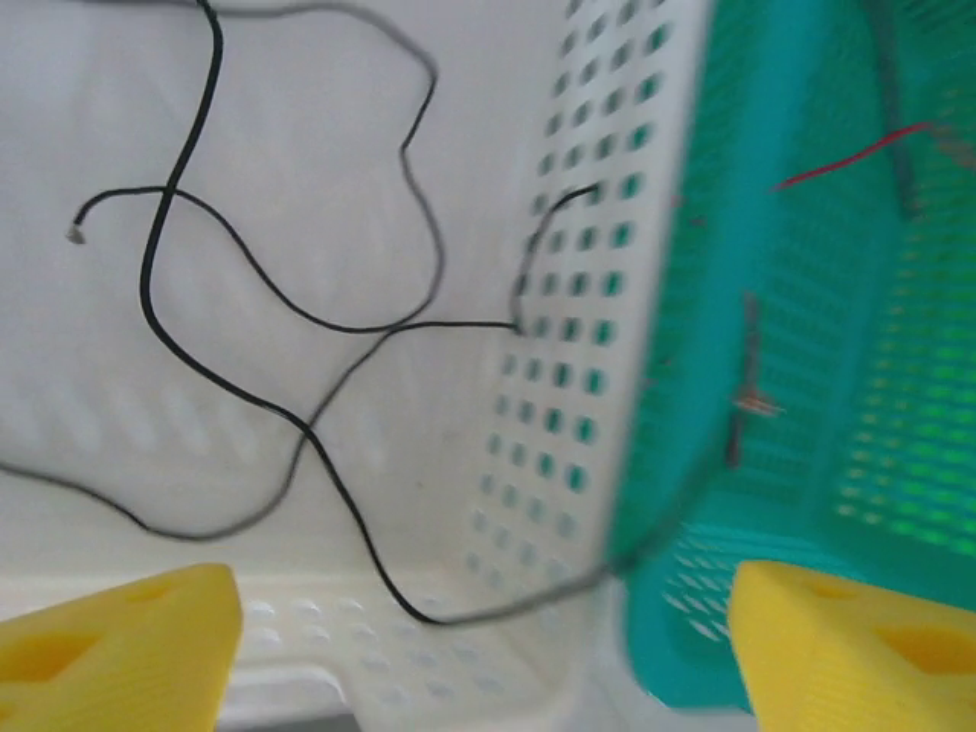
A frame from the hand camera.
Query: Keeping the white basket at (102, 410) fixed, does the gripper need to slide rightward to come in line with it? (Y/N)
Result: N
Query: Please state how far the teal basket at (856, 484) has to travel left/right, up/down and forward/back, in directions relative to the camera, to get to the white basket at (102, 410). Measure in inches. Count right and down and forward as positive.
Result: [-12.8, -2.1, -6.1]
